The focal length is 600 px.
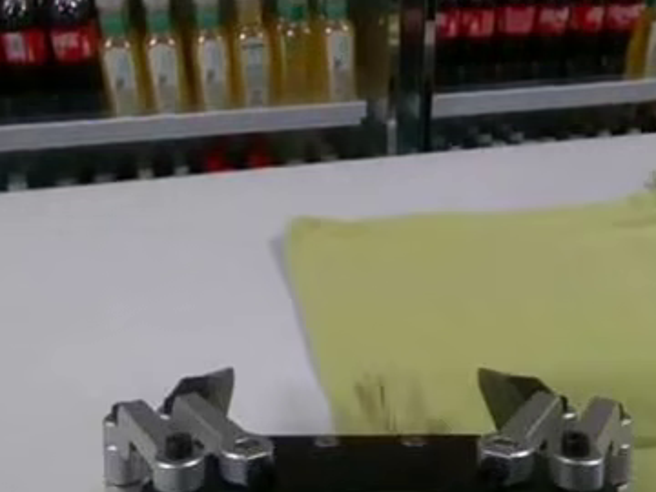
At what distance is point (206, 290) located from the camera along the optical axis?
13.84 inches

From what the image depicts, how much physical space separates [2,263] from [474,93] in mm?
868

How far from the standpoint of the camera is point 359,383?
0.902ft

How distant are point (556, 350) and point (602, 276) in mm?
88

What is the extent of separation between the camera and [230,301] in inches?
13.43

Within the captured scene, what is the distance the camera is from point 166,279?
365mm

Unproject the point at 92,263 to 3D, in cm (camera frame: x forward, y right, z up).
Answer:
(38.2, -15.1, -1.1)

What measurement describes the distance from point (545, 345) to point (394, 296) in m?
0.085

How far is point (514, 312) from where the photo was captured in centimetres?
32.6

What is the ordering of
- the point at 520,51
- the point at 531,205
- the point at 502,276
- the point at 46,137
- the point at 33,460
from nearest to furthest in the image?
the point at 33,460, the point at 502,276, the point at 531,205, the point at 46,137, the point at 520,51

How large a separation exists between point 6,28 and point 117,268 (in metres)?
0.715

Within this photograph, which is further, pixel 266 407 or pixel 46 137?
pixel 46 137

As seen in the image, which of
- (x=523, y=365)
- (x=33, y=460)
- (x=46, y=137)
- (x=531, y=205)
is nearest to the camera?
(x=33, y=460)

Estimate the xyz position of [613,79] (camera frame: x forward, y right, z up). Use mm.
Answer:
(1129, 538, 314)

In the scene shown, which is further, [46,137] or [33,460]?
[46,137]

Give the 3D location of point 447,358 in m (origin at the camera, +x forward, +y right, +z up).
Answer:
(0.292, 0.058, -0.054)

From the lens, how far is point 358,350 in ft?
0.979

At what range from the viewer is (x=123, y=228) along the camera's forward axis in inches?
16.81

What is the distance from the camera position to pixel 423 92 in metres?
0.967

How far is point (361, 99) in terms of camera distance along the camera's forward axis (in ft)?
3.399

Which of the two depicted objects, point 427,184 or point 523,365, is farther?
point 427,184

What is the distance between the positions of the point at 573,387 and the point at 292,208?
0.245 meters

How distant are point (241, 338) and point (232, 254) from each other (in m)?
0.094
